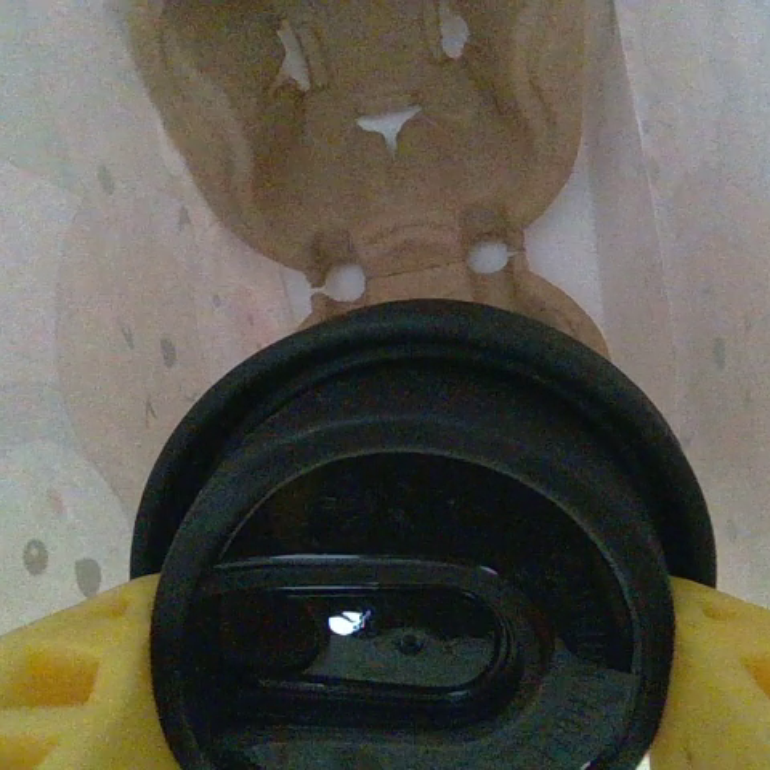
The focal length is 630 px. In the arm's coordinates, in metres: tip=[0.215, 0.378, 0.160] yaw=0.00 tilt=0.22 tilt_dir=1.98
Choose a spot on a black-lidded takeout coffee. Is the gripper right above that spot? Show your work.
Black-lidded takeout coffee: at (417, 466)
Where the gripper would land: (426, 615)
Gap right in the image ~ 0.000 m
Gap up in the image ~ 0.027 m
Image right, in the arm's axes = (cos(yaw), sin(yaw)) = (cos(0.00), sin(0.00)) = (1.000, 0.000)
Image up, in the arm's axes = (-sin(yaw), cos(yaw)) = (0.000, 1.000)
Move = gap right * image right + gap up * image up = 0.000 * (1.000, 0.000) + 0.027 * (0.000, 1.000) = (0.000, 0.027) m
Goal = tip + move = (0.215, 0.378) + (0.000, 0.027) = (0.215, 0.405) m
Length of the move = sqrt(0.000**2 + 0.027**2) = 0.027 m
Lined up (within 0.02 m)? 0.027 >= 0.02, so no
